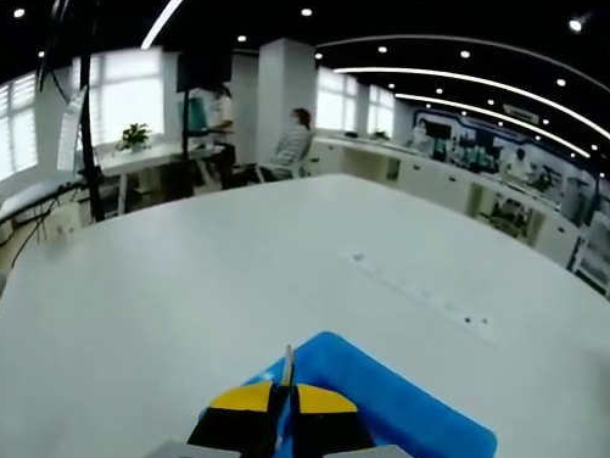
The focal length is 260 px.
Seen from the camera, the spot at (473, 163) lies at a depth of 14.2 feet.
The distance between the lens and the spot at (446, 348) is 0.8 feet.
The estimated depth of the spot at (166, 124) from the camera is 12.8 feet.
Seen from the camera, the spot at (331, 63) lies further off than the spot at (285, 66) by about 4.2 feet.
